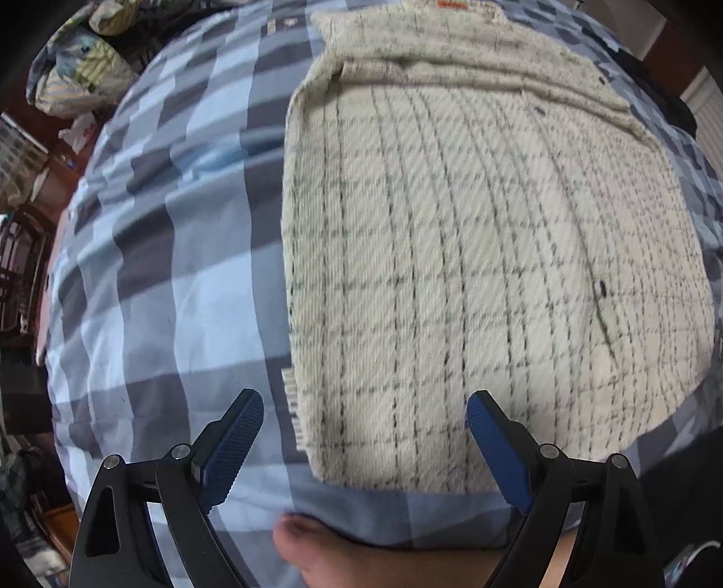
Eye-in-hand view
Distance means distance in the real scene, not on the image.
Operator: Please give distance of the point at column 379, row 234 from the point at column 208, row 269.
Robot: 13.1 cm.
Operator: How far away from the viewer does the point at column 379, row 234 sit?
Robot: 18.0 cm.
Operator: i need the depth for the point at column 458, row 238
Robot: 17.8 cm.
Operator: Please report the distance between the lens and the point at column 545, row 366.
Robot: 15.9 cm.
